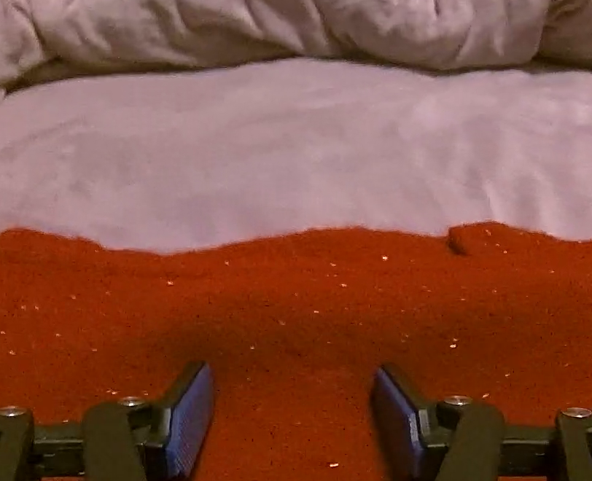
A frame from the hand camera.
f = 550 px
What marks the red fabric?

It is dotted with small pale specks.

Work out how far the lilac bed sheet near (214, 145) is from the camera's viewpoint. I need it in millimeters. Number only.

407

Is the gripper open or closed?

The gripper is open, with a gap between its fingers.

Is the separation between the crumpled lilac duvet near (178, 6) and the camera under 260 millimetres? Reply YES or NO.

NO

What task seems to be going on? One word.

Bedmaking

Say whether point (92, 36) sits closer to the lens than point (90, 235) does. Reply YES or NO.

NO

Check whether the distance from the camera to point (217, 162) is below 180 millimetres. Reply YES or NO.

NO

